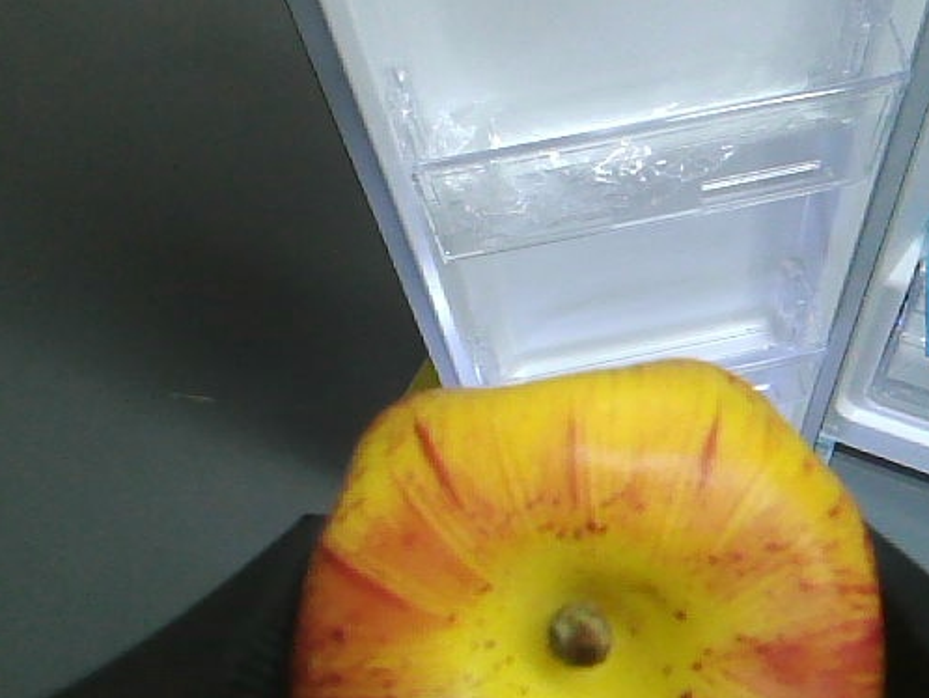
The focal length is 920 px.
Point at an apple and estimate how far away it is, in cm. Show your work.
Location: (594, 607)
Edges: (305, 596), (877, 596)
Span in the image = 877 - 305 = 572 px
Physical span ~ 6.0 cm
Depth = focal length * physical span / span in the image = 920 * 6.0 / 572 = 9.7 cm
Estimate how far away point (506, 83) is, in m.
0.537
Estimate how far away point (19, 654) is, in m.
1.139
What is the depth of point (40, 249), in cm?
149.6
